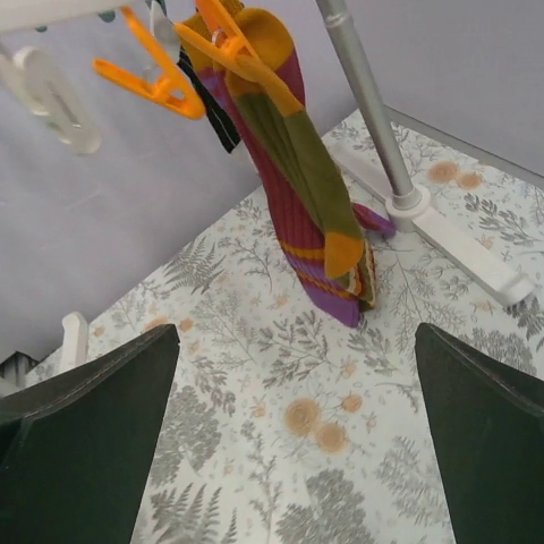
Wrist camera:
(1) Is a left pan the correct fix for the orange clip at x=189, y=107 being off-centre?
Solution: yes
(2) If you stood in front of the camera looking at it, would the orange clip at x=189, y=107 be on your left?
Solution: no
